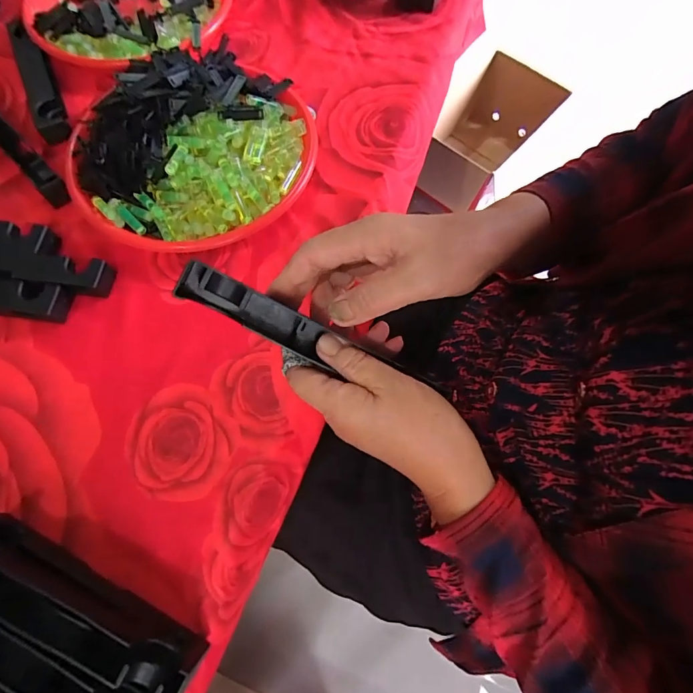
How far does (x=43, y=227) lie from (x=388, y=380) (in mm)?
366

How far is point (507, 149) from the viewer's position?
1.18 metres

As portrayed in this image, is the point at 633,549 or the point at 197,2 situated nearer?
the point at 633,549

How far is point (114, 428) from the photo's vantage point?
0.34 metres

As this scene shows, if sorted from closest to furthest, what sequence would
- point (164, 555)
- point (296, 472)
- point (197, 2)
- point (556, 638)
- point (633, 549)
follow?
1. point (633, 549)
2. point (556, 638)
3. point (164, 555)
4. point (296, 472)
5. point (197, 2)

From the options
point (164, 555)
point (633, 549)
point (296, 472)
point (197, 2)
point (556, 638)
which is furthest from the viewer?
point (197, 2)

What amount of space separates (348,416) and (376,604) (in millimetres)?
269

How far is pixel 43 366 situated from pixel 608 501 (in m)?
0.45

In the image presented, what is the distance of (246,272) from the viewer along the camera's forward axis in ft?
1.27

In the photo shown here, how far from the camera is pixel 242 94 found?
0.43 metres

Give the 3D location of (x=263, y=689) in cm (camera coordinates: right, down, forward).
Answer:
(-14.8, 61.0, 70.2)

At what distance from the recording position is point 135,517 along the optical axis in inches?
12.68

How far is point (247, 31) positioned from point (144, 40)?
13.0 cm

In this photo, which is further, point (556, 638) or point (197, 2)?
point (197, 2)

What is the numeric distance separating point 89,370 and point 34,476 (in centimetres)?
9.5

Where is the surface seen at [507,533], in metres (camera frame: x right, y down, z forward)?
(0.093, 0.109, 0.229)

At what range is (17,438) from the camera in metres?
0.34

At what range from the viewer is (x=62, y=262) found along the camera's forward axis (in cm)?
37.4

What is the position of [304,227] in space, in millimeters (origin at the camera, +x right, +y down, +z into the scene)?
(-43, -124, 412)

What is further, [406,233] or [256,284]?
[256,284]

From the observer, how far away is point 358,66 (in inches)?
19.65

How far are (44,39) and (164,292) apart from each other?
0.37 meters

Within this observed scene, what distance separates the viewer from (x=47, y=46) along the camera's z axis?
467mm
